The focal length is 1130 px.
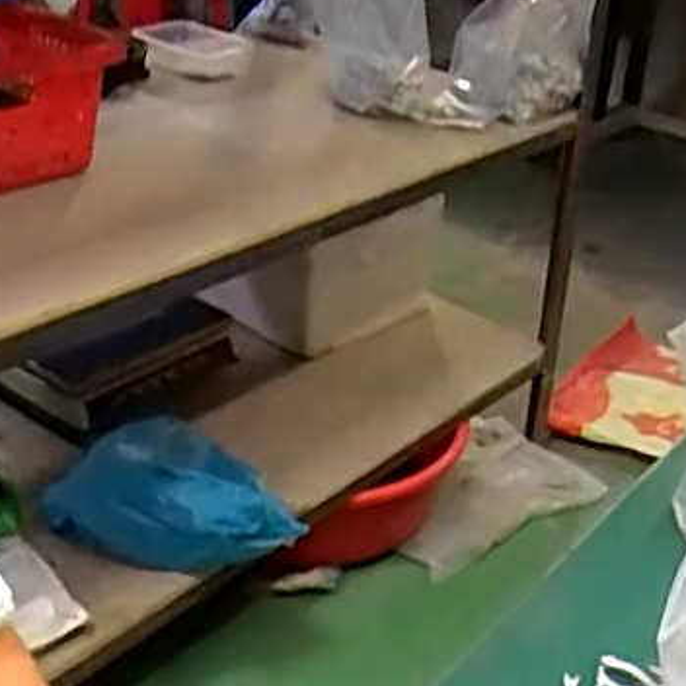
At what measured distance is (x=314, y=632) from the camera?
1.432 m

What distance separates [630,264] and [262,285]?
1.136m

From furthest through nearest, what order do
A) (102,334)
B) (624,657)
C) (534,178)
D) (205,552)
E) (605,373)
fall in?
(534,178), (605,373), (102,334), (205,552), (624,657)

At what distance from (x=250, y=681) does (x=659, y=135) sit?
189.3cm

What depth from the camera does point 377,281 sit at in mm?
1658

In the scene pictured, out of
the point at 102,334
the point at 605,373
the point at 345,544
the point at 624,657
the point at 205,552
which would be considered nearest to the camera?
the point at 624,657

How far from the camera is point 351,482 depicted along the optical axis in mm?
1489

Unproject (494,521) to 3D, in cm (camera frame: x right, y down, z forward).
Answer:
(21.7, 25.7, 162.5)

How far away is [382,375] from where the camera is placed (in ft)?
5.217

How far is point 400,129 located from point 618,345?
77.6cm

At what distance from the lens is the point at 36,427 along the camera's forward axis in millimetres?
1486

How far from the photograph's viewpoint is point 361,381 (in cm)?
159.3

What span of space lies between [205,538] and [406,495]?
0.371 m

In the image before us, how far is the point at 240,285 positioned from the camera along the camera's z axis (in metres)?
1.689

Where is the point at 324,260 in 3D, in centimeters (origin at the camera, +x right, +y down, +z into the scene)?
(-2.6, -11.9, 163.3)

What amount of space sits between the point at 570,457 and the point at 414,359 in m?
0.365

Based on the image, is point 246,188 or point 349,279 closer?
point 246,188

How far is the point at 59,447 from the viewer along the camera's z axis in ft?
4.843

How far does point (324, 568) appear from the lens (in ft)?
5.013

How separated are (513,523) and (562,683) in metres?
1.223

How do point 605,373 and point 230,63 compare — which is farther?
point 605,373

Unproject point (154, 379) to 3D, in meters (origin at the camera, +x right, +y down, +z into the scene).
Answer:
(-0.243, 0.047, 1.477)

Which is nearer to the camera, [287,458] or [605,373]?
[287,458]
